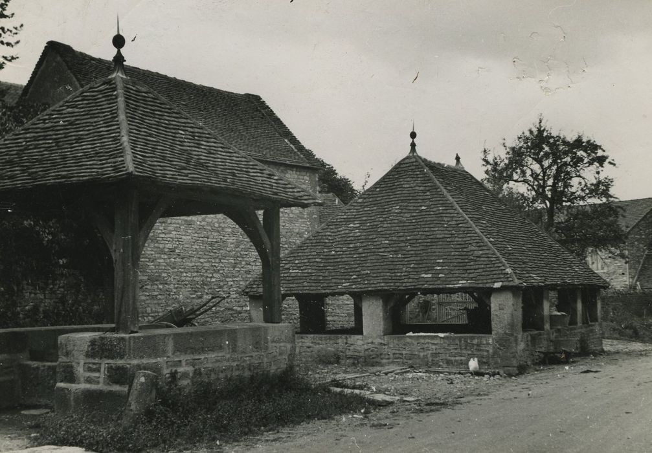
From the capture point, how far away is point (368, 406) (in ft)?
30.1

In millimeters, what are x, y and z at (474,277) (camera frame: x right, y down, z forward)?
(2989, 1024, 14117)

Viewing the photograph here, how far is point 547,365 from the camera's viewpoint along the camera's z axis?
1527 cm

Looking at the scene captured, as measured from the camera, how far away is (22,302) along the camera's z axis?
17.8 metres

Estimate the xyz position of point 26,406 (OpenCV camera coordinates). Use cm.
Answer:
(-400, 241, 938)

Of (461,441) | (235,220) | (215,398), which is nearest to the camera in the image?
(461,441)

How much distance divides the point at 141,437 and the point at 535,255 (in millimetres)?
12061

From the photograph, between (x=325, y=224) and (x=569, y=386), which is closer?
(x=569, y=386)

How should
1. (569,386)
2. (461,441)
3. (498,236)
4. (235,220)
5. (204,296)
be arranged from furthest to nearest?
1. (204,296)
2. (498,236)
3. (569,386)
4. (235,220)
5. (461,441)

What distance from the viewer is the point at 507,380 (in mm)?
12758

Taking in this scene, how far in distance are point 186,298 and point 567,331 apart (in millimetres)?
11250

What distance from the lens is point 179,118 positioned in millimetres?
9969

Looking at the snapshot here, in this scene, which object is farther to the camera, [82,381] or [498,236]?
[498,236]

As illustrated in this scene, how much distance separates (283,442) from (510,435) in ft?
7.49

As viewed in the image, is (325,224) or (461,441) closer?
(461,441)

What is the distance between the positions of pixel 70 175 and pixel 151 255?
44.0 feet

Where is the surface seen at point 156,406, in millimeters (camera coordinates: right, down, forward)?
(-1798, 1904, 7422)

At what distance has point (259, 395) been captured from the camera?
28.3 ft

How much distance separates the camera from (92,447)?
22.0ft

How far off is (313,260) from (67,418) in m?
9.51

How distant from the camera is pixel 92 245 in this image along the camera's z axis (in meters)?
18.7

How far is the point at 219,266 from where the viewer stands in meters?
23.2

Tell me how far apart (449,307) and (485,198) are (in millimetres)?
12557
